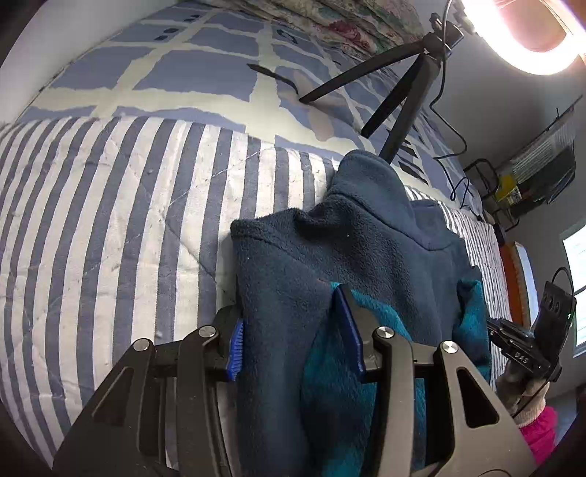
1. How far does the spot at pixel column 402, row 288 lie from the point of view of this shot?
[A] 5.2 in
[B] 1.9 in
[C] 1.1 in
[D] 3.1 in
[A] 5.2 in
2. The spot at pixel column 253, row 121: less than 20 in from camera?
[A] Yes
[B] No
[A] Yes
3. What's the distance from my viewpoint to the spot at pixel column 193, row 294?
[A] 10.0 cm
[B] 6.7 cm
[A] 10.0 cm
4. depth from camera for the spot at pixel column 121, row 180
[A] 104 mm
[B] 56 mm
[A] 104 mm
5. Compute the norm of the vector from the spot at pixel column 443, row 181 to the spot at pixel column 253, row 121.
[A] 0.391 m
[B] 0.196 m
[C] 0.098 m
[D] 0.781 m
[A] 0.391 m
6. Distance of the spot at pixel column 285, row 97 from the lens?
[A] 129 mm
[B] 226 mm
[B] 226 mm
